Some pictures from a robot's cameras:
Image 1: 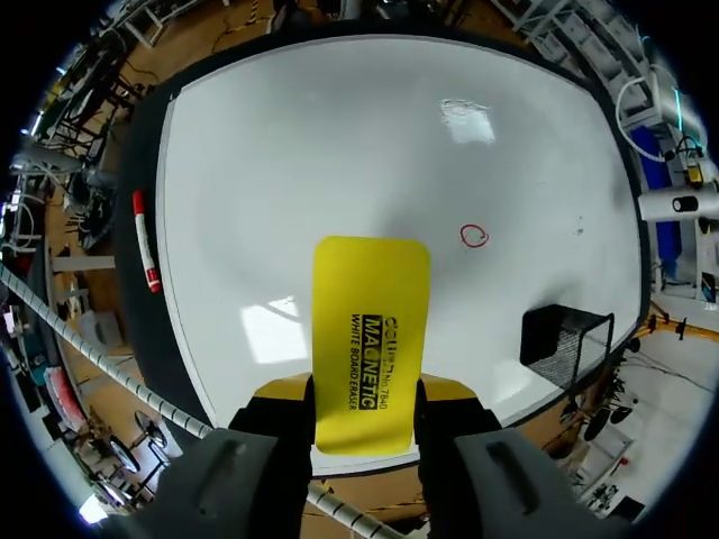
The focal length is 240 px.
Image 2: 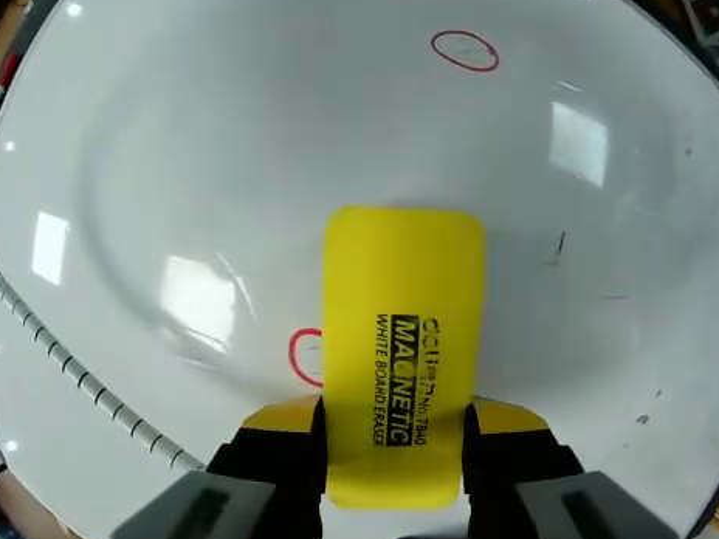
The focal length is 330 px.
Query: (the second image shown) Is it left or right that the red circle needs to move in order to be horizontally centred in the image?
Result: left
